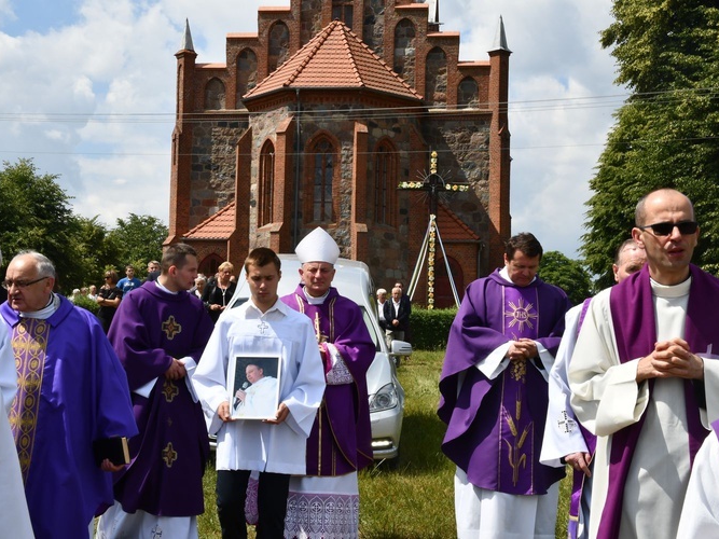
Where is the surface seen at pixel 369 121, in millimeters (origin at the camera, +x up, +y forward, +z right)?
(5205, 31547, 341)

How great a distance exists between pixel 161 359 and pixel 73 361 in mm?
1138

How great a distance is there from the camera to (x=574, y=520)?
20.1 feet

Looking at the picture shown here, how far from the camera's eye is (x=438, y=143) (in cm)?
3500

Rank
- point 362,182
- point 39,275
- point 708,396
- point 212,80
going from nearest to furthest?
point 708,396
point 39,275
point 362,182
point 212,80

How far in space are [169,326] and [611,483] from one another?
359 centimetres

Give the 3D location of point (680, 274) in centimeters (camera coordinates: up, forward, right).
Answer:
(-2, 406, 145)

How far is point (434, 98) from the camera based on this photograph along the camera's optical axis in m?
35.4

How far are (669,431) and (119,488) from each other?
3916 mm

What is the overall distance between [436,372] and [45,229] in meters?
34.2

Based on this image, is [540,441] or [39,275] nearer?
[39,275]

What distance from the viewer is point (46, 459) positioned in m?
4.88

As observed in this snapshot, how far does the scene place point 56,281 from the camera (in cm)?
527

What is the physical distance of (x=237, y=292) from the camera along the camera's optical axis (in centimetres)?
990

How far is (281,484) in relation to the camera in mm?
5687

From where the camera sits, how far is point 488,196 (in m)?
34.8

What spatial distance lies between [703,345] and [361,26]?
110 feet

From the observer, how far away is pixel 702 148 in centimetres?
2660

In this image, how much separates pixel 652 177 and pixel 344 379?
24.0m

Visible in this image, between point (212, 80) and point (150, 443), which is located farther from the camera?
point (212, 80)

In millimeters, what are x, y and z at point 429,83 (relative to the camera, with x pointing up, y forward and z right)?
(7329, 35408, 2761)

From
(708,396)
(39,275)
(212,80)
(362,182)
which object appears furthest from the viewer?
(212,80)

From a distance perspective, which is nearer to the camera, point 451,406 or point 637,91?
point 451,406
